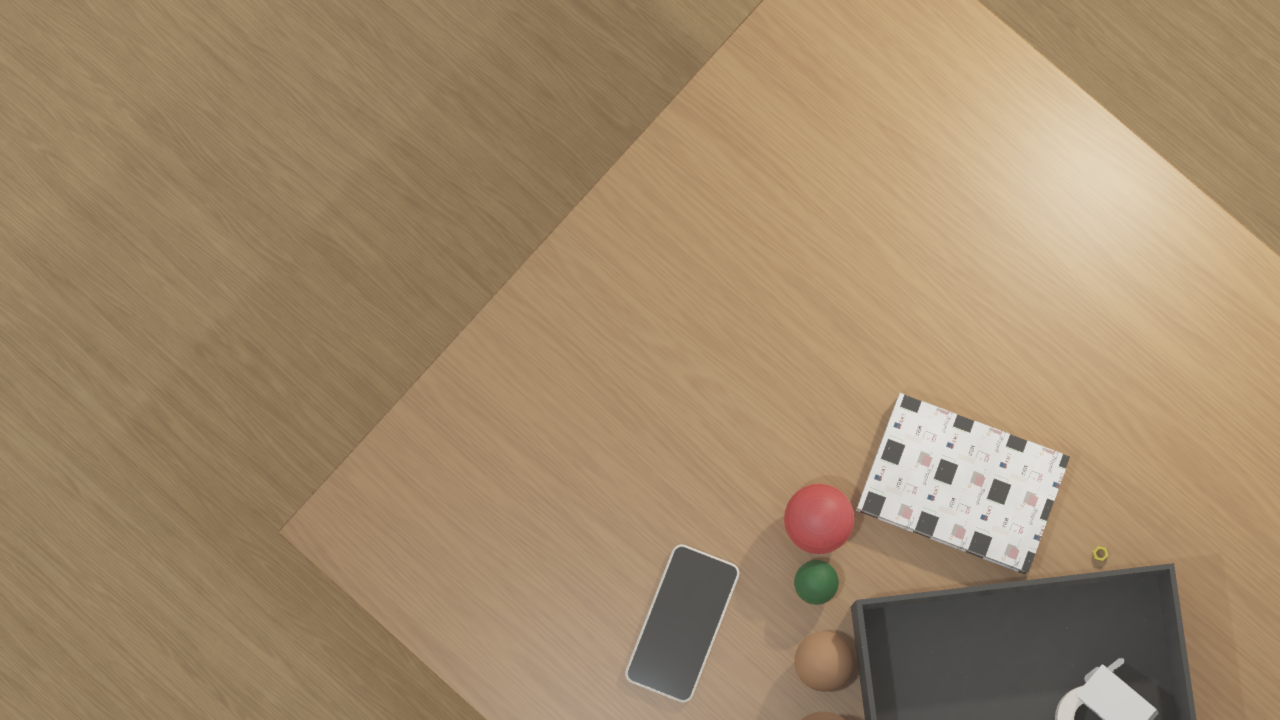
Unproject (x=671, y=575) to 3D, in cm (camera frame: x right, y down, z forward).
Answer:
(3.0, 20.6, 294.4)

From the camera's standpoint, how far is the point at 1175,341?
2.989m

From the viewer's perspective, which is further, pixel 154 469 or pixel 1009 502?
pixel 154 469

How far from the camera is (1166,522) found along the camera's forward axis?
2962 mm

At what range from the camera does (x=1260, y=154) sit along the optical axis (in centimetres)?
369.7

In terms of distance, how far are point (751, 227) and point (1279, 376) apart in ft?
1.745

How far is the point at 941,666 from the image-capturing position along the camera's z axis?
293.6 centimetres

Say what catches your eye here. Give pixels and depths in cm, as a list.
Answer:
- ball (819, 518): 289.4 cm

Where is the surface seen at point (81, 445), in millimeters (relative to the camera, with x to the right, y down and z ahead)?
(-660, 101, 3639)

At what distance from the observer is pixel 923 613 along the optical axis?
2.944 metres

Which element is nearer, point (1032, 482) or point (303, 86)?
point (1032, 482)

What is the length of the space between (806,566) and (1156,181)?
517 millimetres

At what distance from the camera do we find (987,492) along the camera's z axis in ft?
9.651

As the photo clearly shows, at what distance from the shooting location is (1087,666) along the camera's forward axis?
2.937m

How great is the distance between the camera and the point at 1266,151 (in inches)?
145.56

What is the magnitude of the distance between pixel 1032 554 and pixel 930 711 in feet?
0.585

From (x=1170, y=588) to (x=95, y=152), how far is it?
4.859 ft
